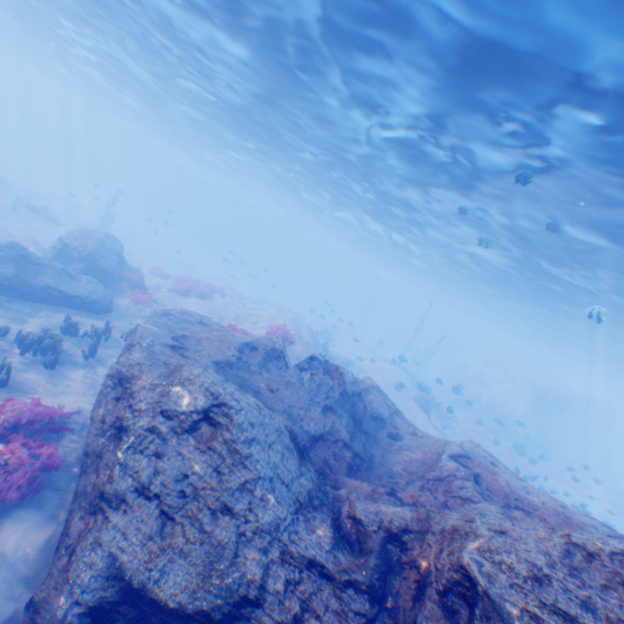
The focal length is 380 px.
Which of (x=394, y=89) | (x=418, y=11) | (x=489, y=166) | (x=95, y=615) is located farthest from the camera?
(x=489, y=166)

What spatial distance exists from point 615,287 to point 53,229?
35.9m

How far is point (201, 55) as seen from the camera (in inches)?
706

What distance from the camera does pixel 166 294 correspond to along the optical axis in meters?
20.7

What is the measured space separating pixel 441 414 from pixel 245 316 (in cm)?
1774

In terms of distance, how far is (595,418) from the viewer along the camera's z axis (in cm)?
4238

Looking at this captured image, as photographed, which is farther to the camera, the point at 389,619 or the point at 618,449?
the point at 618,449

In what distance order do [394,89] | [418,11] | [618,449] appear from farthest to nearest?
[618,449]
[394,89]
[418,11]

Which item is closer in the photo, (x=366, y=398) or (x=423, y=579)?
(x=423, y=579)

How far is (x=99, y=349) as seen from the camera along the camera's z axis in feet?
42.6

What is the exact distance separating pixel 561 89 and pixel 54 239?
1173 inches

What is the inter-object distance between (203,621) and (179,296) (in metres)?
18.2

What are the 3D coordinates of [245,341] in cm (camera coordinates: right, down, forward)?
(-178, 77, 976)

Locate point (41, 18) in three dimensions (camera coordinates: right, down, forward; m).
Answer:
(-19.25, -20.86, 25.59)

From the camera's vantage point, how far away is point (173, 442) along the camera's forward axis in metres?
5.94

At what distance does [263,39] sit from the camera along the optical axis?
13.8 metres

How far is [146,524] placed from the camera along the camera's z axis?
5.29 metres

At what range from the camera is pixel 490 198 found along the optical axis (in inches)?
661

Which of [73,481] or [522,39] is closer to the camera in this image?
[73,481]

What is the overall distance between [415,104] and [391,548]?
1298 cm

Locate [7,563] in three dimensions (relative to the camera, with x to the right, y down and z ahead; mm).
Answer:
(-4612, 3801, 5458)

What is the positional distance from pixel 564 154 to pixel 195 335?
11942 mm

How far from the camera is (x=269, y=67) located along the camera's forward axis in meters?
15.6
